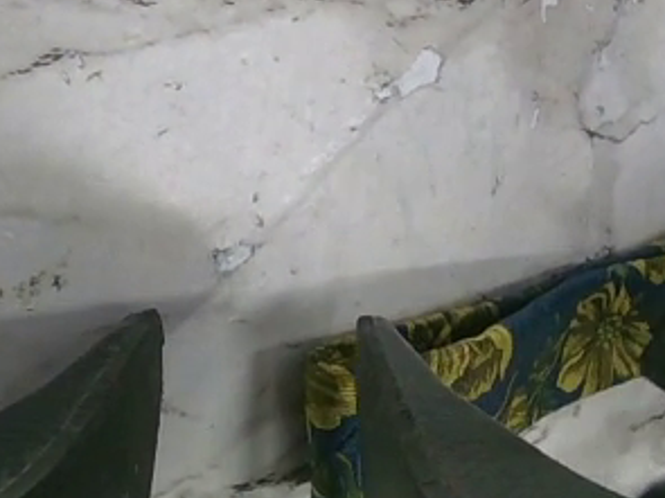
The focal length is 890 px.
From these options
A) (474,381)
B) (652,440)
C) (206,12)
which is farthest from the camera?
(652,440)

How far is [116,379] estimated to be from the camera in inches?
4.37

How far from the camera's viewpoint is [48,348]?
14.0 cm

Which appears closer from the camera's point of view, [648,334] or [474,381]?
[474,381]

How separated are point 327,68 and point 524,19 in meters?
0.055

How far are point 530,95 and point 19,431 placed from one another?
144 mm

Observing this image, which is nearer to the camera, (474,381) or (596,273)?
(474,381)

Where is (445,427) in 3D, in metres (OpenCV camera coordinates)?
(0.012, 0.019, 0.096)

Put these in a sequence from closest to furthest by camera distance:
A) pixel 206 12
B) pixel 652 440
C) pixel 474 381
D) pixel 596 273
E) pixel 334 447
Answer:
1. pixel 206 12
2. pixel 334 447
3. pixel 474 381
4. pixel 596 273
5. pixel 652 440

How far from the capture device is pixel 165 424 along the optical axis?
160mm

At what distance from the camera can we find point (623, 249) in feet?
0.804

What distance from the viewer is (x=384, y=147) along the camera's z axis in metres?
0.176

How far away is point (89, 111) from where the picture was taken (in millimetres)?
134

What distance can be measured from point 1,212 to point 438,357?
93 mm

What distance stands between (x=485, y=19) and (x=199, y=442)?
0.340ft

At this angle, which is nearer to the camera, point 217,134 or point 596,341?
point 217,134

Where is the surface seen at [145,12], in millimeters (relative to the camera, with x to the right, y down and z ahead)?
(-29, -37, 135)

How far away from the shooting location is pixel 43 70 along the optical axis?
12.7 cm

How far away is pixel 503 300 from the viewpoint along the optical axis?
0.703 ft

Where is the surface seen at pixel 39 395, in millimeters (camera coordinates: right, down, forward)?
(-35, 18, 105)

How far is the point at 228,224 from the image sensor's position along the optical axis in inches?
6.17

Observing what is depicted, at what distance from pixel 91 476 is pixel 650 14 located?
186 mm

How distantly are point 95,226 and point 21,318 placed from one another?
0.018 metres
